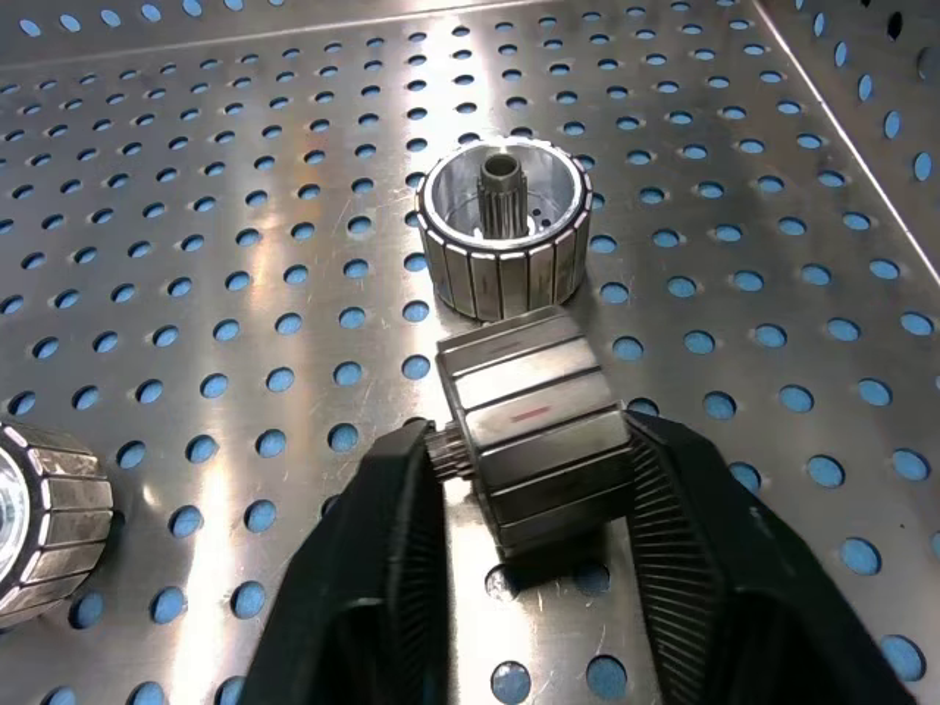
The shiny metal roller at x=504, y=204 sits 113 mm from the camera.
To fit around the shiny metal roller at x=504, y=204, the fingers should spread 33 mm.
